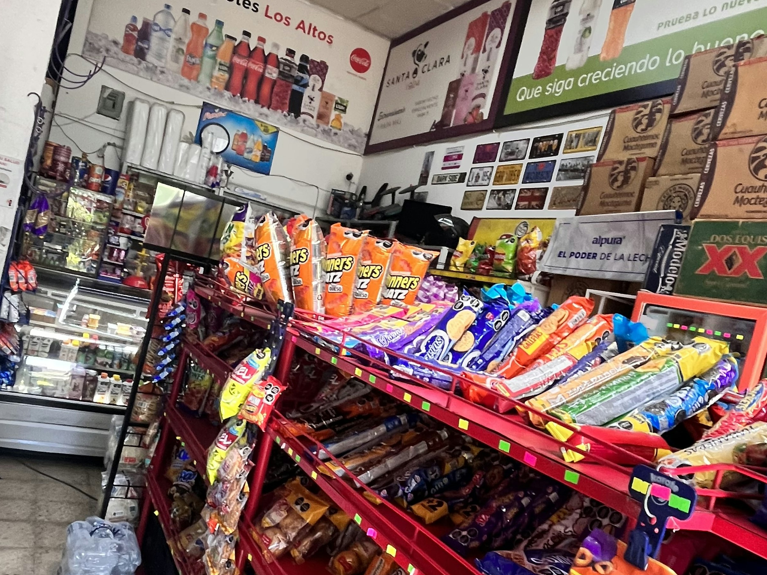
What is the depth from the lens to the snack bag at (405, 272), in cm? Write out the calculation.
Edges: (414, 247), (396, 303)
True size across the view ≈ 20.2 cm
Size in the image = √((414 - 396)² + (303 - 247)²) = 59 px
Focal length ≈ 650 px
Depth = focal length · true size / size in the image = 650 · 20.2 / 59 = 222.5 cm
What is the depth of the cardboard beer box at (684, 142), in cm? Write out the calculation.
Edges: (714, 110), (654, 175)
True size across the view ≈ 39.9 cm
Size in the image = √((714 - 654)² + (175 - 110)²) = 88 px
Depth = focal length · true size / size in the image = 650 · 39.9 / 88 = 294.7 cm
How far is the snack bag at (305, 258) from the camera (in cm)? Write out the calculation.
Edges: (303, 214), (310, 314)
True size across the view ≈ 37.1 cm
Size in the image = √((310 - 303)² + (314 - 214)²) = 100 px
Depth = focal length · true size / size in the image = 650 · 37.1 / 100 = 241.2 cm
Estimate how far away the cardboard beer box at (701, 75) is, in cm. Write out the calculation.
Edges: (735, 46), (672, 114)
True size across the view ≈ 41.3 cm
Size in the image = √((735 - 672)² + (114 - 46)²) = 93 px
Depth = focal length · true size / size in the image = 650 · 41.3 / 93 = 288.7 cm
